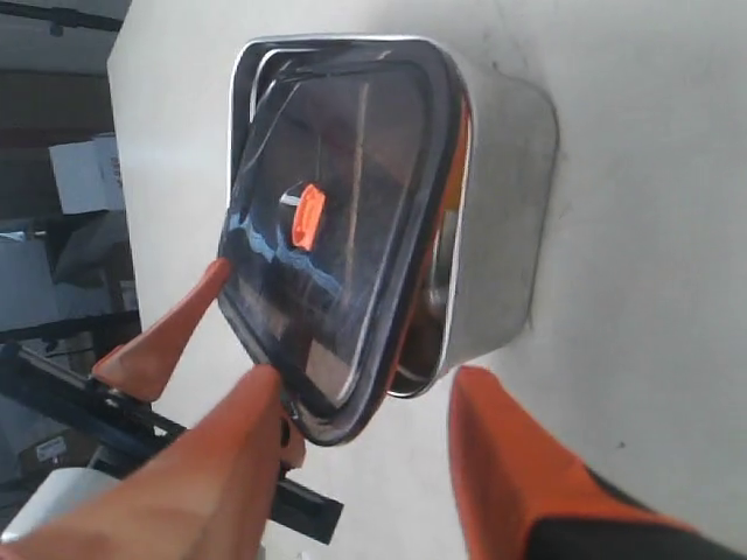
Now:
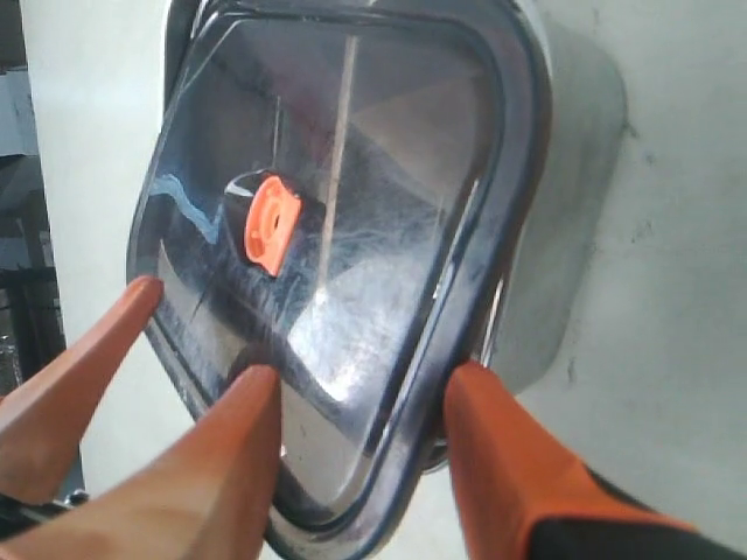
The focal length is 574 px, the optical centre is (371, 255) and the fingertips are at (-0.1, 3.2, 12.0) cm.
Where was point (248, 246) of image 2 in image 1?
[293, 237]
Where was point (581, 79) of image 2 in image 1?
[511, 108]
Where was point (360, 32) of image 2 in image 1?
[369, 78]
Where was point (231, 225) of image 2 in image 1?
[283, 224]
